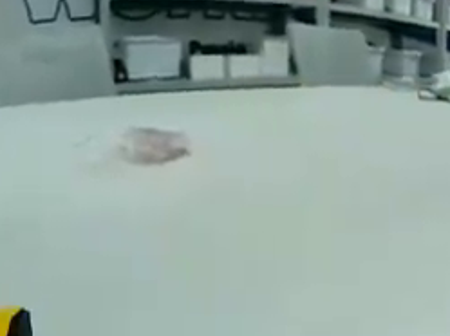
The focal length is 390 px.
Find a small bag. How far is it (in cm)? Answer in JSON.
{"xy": [150, 143], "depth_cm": 41.8}
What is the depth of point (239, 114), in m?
0.747
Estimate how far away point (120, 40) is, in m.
2.383
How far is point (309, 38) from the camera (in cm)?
146.2
